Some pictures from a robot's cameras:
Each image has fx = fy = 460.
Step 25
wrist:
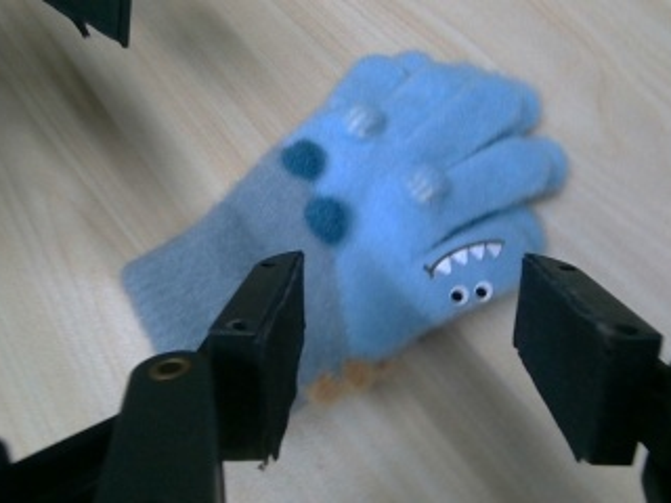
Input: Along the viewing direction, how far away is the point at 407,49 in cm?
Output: 17.0cm.
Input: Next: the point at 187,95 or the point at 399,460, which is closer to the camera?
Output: The point at 399,460.
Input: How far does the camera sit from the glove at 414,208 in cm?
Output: 14.2cm.
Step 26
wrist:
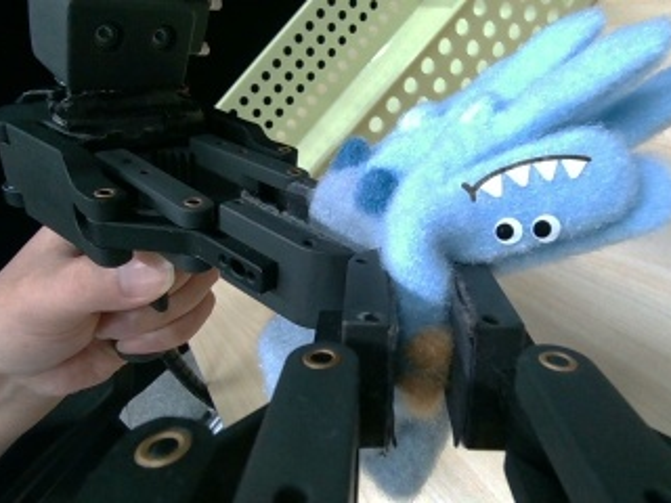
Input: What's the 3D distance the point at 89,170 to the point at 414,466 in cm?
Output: 12.0cm.
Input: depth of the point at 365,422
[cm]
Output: 7.5cm.
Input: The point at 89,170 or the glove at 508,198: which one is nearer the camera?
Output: The glove at 508,198.
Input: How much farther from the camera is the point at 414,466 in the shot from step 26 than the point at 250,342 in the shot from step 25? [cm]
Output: 2.1cm.
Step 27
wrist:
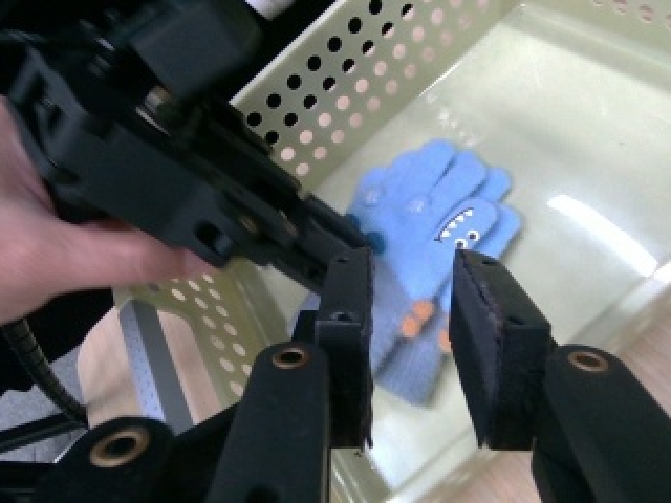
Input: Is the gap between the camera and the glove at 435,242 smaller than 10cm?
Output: No.
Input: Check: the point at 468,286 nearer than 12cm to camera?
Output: Yes.
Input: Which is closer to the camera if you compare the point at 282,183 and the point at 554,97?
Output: The point at 282,183.
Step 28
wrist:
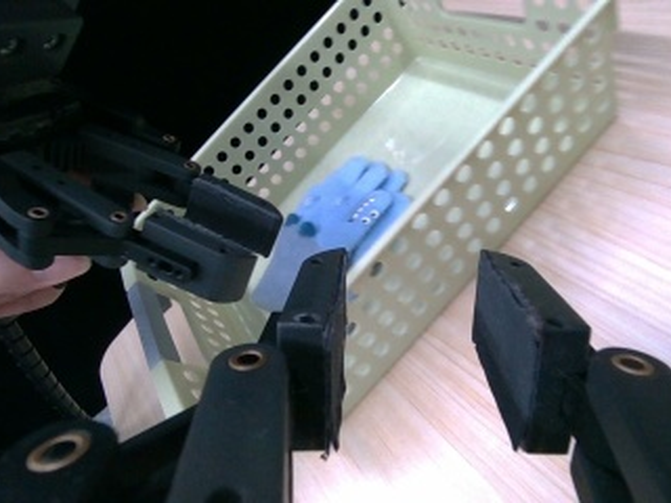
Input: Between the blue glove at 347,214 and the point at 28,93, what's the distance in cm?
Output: 18.3cm.
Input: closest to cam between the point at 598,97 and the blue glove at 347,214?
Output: The point at 598,97.
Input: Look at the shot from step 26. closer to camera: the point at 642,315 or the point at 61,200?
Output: The point at 61,200.
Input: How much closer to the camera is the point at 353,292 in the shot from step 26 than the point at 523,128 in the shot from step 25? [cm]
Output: 6.8cm.
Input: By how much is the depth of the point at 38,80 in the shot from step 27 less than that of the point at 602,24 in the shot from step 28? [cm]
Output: 7.0cm.
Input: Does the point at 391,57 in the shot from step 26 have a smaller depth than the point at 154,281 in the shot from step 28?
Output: No.
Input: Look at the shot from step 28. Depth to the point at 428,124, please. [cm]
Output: 34.5cm.
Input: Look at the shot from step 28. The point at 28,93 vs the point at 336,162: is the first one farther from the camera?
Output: No.
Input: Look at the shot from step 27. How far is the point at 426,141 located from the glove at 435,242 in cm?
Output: 8.7cm.
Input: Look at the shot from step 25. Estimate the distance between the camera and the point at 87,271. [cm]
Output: 17.0cm.
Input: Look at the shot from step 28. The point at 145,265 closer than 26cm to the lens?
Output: Yes.
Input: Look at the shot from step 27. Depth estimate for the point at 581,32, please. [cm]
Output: 25.2cm.
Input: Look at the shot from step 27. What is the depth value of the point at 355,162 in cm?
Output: 29.9cm.
